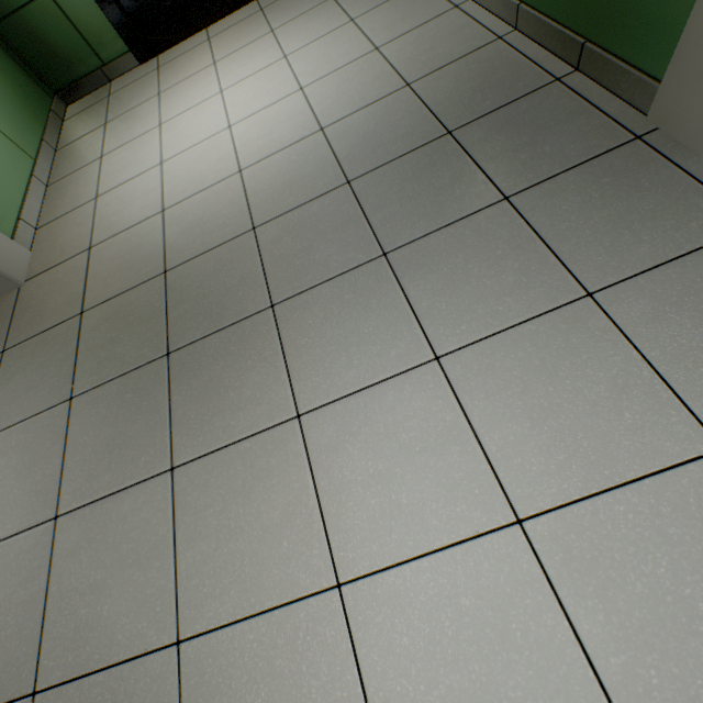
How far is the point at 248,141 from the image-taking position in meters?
2.06

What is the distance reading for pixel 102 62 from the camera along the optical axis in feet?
10.2

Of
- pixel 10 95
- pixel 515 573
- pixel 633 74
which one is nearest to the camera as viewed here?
pixel 515 573

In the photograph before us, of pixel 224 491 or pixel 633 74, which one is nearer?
pixel 224 491

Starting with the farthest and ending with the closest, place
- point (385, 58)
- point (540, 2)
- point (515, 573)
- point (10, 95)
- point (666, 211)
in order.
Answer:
point (10, 95) → point (385, 58) → point (540, 2) → point (666, 211) → point (515, 573)

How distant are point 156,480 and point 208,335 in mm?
581

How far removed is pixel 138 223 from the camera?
202 centimetres

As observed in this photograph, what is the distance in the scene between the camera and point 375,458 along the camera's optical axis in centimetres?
106

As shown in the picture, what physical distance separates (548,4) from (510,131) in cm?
62

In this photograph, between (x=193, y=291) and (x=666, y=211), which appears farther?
(x=193, y=291)

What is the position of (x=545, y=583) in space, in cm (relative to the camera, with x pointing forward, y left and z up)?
(82, -45, -54)

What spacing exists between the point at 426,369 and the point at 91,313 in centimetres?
171

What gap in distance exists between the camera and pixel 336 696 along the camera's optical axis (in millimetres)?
842

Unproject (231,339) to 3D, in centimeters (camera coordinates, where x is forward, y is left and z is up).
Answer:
(143, 49, 5)

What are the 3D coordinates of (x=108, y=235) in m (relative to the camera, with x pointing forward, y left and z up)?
(2.06, 1.43, 0.68)

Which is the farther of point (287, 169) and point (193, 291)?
point (287, 169)

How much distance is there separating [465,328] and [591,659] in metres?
0.85

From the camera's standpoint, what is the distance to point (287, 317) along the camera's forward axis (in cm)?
140

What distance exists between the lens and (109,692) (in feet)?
3.26

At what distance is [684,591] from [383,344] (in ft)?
3.05

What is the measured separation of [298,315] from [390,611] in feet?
3.24

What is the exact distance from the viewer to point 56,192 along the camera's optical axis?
2527 millimetres

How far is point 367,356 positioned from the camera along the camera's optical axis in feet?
3.99
